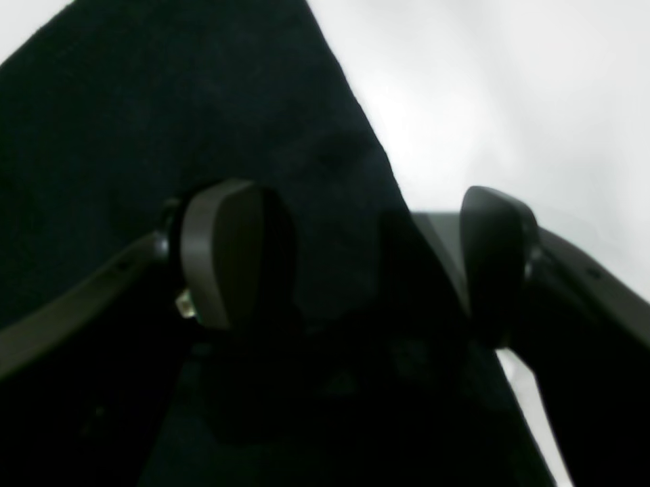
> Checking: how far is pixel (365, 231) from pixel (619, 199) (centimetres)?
8.2 centimetres
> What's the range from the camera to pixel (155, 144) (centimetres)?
14.4 centimetres
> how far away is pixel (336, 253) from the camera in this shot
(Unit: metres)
0.128 metres
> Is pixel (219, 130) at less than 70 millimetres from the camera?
no
